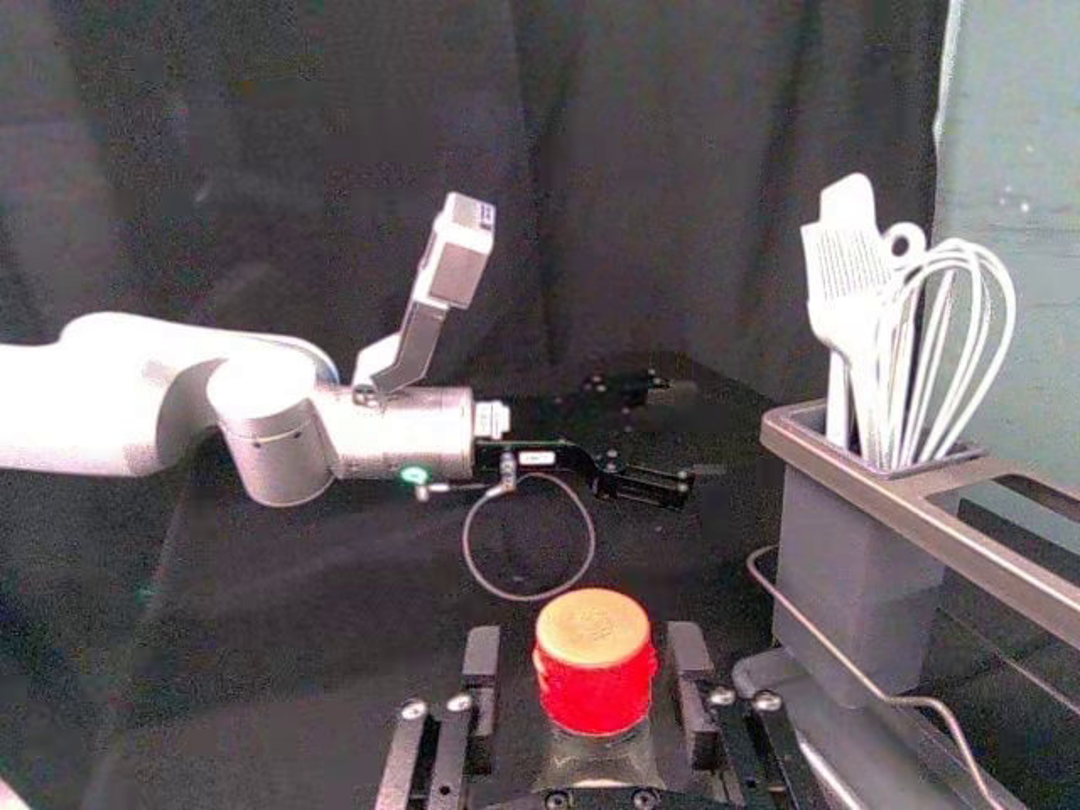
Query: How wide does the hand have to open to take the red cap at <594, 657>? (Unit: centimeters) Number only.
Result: 3.1
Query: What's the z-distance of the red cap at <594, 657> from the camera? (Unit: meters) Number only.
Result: 0.157
